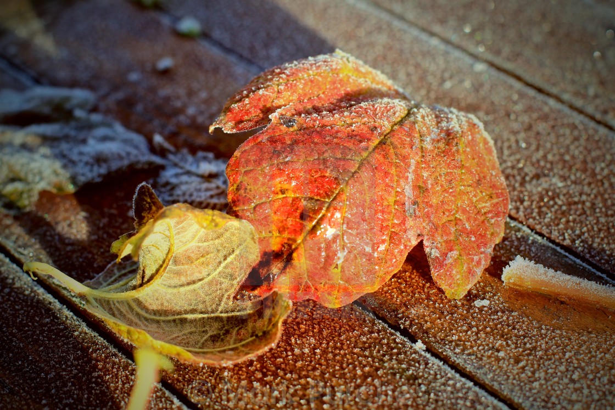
[request] quick q: the pale leaf stalk near column 78, row 285 farther from cam than the point at column 605, row 231?
[reply] no
[request] Could you check which is nearer to the camera, the point at column 302, row 194 or the point at column 523, row 247? Use a full sentence.
[reply] In this photo, of the point at column 302, row 194 and the point at column 523, row 247, the one closer to the camera is the point at column 302, row 194.
[request] How far do you reckon the point at column 302, row 194 is from the pale leaf stalk near column 78, row 285, in inches? Use a full sentence.
[reply] Measured in 3D, the distance from the point at column 302, row 194 to the pale leaf stalk near column 78, row 285 is 2.3 in.
